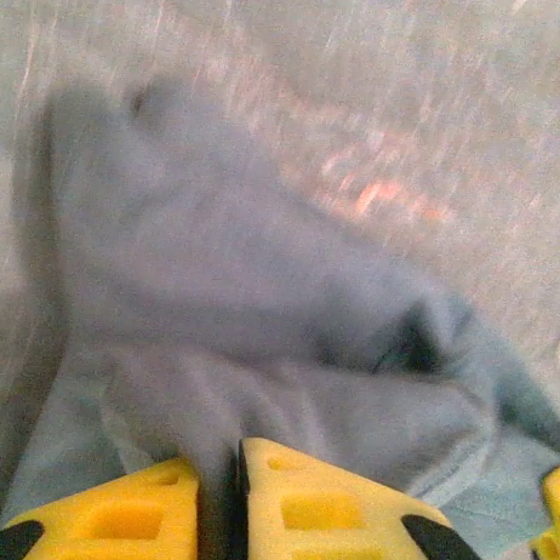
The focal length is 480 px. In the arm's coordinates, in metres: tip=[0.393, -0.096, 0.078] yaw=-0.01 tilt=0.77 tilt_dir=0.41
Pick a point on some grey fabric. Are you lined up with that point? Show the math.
Grey fabric: at (255, 356)
Spot straight below the gripper: (77, 379)
Error right in the picture ≈ 0.042 m
Error up in the picture ≈ 0.005 m
Picture right, in the arm's axes = (cos(yaw), sin(yaw)) = (cos(-0.01), sin(-0.01)) = (1.000, -0.010)
Picture up, in the arm's axes = (-sin(yaw), cos(yaw)) = (0.010, 1.000)
Move = error right · picture right + error up · picture up = 0.042 · (1.000, -0.010) + 0.005 · (0.010, 1.000) = (0.042, 0.005) m
Target = tip + move = (0.393, -0.096) + (0.042, 0.005) = (0.435, -0.091) m
Distance to move = √(0.042² + 0.005²) = 0.042 m
Lined up (within 0.02 m)? 0.042 ≥ 0.02, so no
